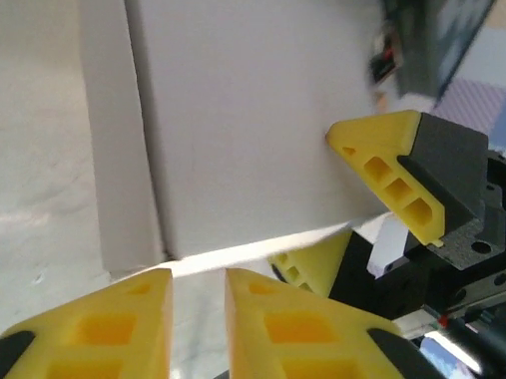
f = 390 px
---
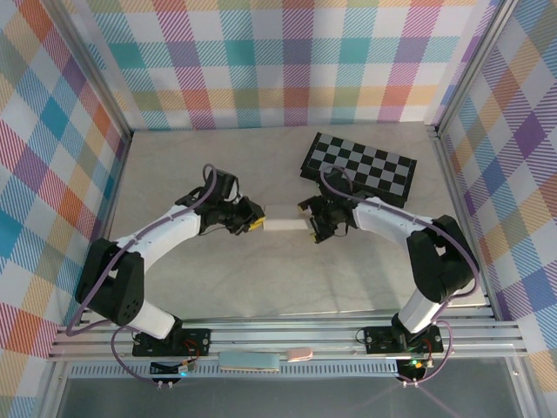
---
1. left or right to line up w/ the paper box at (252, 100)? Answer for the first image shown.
For the paper box at (252, 100), it's right.
